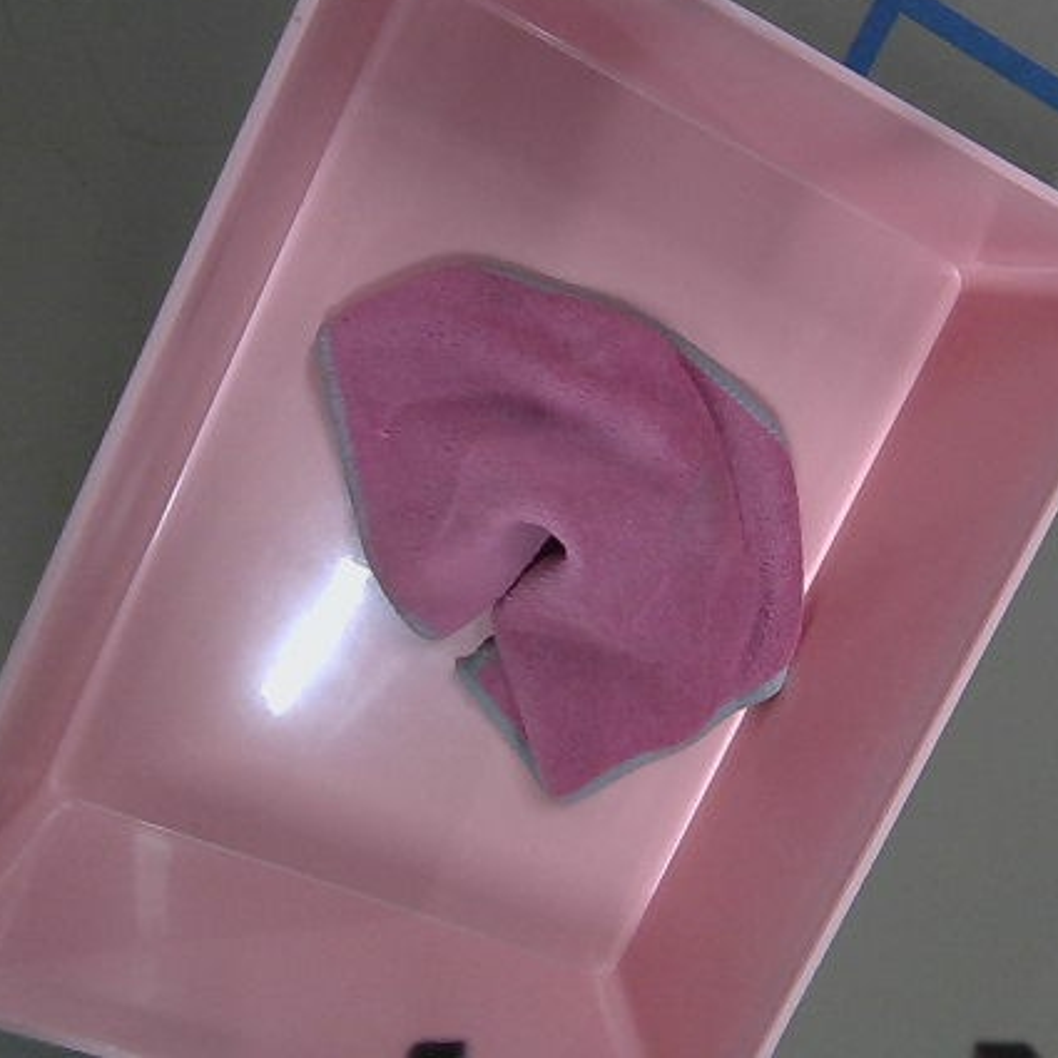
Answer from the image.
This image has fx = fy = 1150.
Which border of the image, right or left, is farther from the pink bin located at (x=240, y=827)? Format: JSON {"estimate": "right"}
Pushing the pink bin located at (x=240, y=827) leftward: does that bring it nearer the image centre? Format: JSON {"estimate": "no"}
